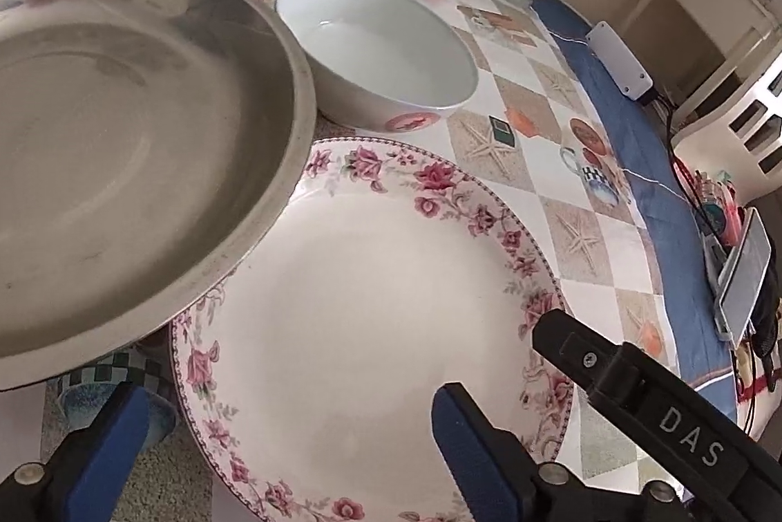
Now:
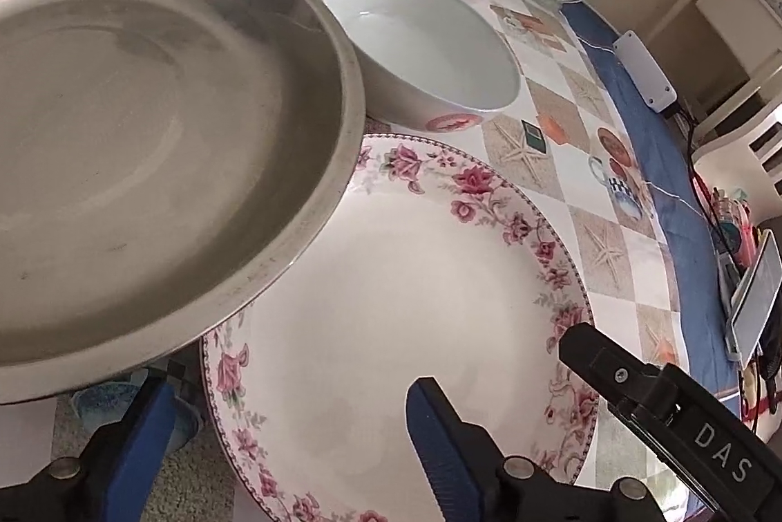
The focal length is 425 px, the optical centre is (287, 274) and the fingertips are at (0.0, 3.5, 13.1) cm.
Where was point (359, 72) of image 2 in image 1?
[311, 81]
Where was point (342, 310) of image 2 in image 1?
[309, 308]
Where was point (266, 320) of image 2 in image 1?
[235, 318]
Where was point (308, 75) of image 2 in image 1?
[265, 87]
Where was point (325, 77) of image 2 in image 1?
[280, 88]
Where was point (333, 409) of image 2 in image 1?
[305, 401]
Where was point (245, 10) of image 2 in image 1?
[206, 28]
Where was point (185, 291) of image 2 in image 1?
[149, 289]
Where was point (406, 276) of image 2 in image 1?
[372, 273]
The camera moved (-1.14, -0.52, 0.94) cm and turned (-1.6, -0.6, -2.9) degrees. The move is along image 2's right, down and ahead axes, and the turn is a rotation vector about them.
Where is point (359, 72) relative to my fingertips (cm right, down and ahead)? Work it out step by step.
Match in image 1: (311, 81)
Lens distortion: too large to triangulate
Estimated depth ≈ 14.1 cm
Right of the camera ≈ 2.6 cm
Down from the camera ≈ -7.4 cm
From the fingertips = (right, down, depth) - fingertips = (2.6, -7.4, 14.1) - (0.0, 3.5, 13.1) = (2.6, -10.9, 1.0) cm
Between the fingers? no
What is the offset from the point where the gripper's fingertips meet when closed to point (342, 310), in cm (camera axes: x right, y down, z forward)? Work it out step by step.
Match in image 1: (309, 308)
Lens distortion: small
Corrected for the turn = (309, 308) rotated by (1.6, 0.6, 2.9) degrees = (312, 297)
Disparity in x = 312 - 342 = -30 px
Pixels from centre = 312 - 287 = 25 px
Depth = (focal length · move right - pixels from centre · move ahead) / disparity = (425 · (-1.14) - 25 · 0.94) / (-30) = (-484.5 - 23.5) / (-30) = -508 / (-30) = 16.9 cm
Right of the camera = (x - centre x) · depth / focal length = (342 - 287) · 16.9 / 425 = 2.2 cm
Down from the camera = (y - centre y) · depth / focal length = (310 - 274) · 16.9 / 425 = 1.4 cm
From the fingertips = (right, down, depth) - fingertips = (2.2, 1.4, 16.9) - (0.0, 3.5, 13.1) = (2.2, -2.1, 3.8) cm
Between the fingers? no
